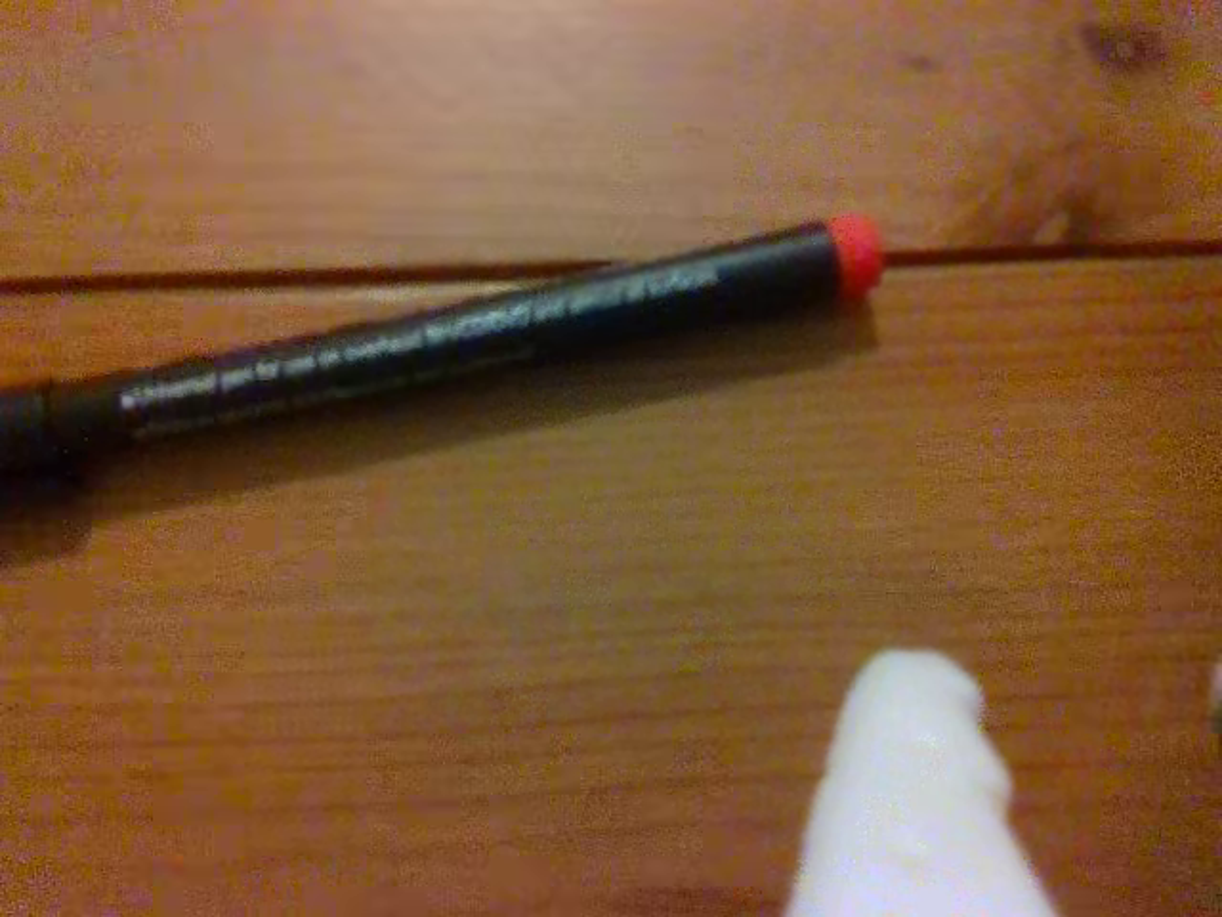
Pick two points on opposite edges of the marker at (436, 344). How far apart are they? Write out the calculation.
Physical span ≈ 1.0 cm
Endpoints: (430, 312), (444, 379)
Apparent span = sqrt((444 - 430)^2 + (379 - 312)^2) = 68 px
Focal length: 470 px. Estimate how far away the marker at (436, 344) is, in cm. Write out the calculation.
Distance = focal length * physical span / apparent span = 470 * 1.0 / 68 = 6.9 cm
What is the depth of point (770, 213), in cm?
8.2
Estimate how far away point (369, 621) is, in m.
0.074
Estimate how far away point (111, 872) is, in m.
0.071
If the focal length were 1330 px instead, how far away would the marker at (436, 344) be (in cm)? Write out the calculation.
Distance = focal length * physical span / apparent span = 1330 * 1.0 / 68 = 19.6 cm
